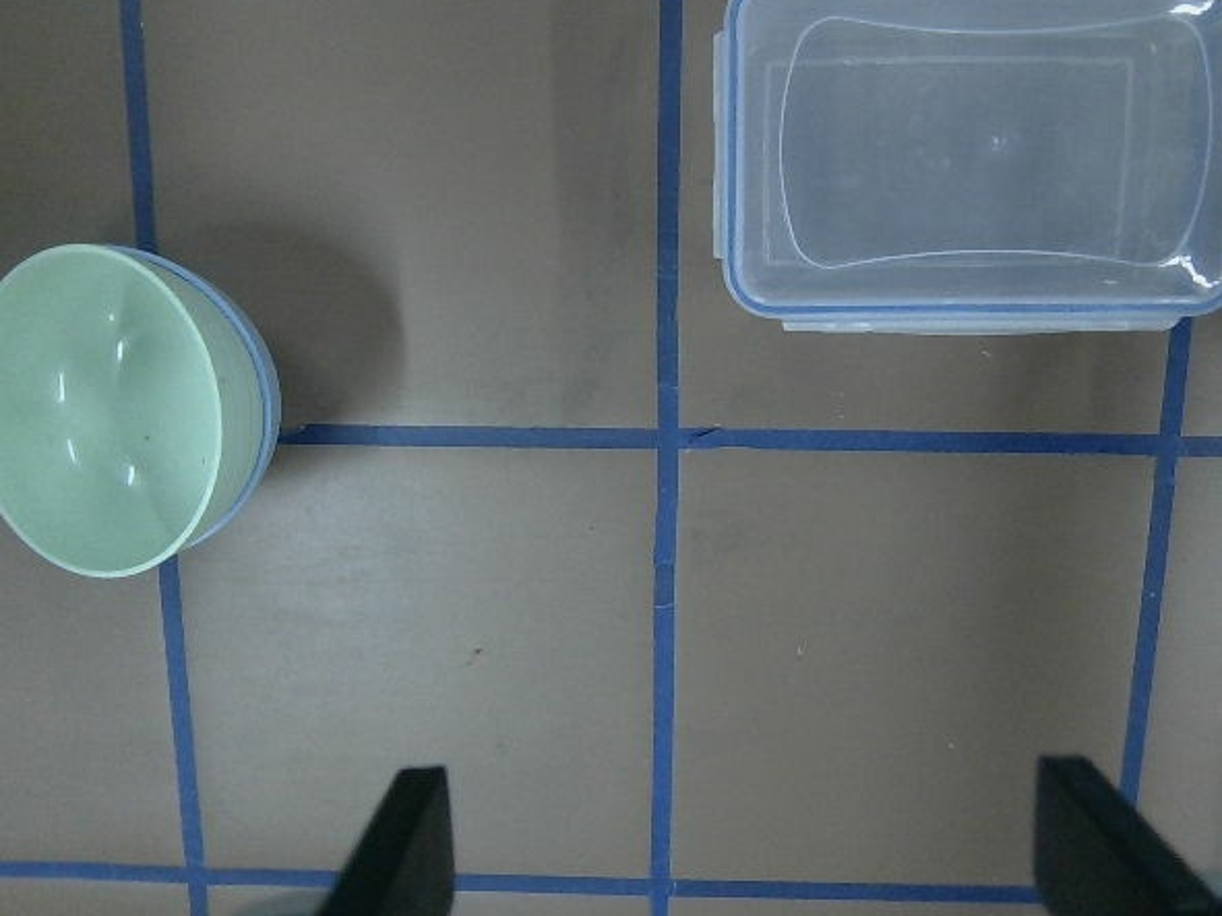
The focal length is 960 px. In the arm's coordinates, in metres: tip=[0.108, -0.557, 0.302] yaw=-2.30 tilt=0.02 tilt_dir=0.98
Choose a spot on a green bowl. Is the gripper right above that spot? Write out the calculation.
Green bowl: at (104, 406)
Spot straight below the gripper: (706, 485)
Gap right in the image ≈ -0.278 m
Gap up in the image ≈ 0.047 m
Image right, in the arm's axes = (cos(yaw), sin(yaw)) = (cos(-2.30), sin(-2.30)) = (-0.666, -0.746)
Image up, in the arm's axes = (-sin(yaw), cos(yaw)) = (0.746, -0.666)
Move = gap right × image right + gap up × image up = -0.278 × (-0.666, -0.746) + 0.047 × (0.746, -0.666) = (0.220, 0.176) m
New position = tip + move = (0.108, -0.557) + (0.220, 0.176) = (0.328, -0.381) m
Distance to move = √(0.220² + 0.176²) = 0.282 m
Lined up (within 0.02 m)? 0.282 ≥ 0.02, so no
